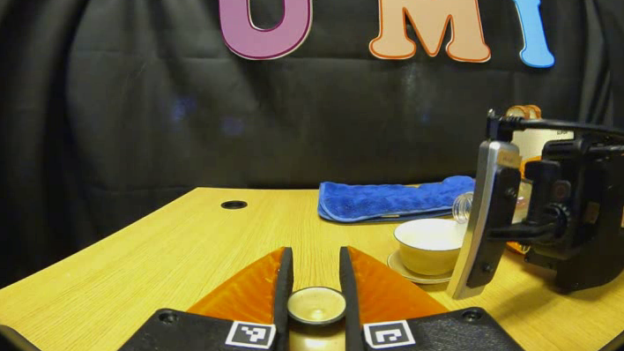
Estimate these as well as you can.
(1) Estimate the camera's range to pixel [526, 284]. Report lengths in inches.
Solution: 7.9in.
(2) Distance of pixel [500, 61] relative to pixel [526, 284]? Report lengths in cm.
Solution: Looks like 61.8cm.
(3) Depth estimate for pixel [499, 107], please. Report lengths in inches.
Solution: Its depth is about 22.8in.
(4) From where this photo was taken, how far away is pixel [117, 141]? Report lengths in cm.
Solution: It's 53.6cm away.
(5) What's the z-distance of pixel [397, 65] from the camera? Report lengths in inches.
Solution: Around 21.5in.
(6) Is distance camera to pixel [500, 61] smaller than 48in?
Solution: yes
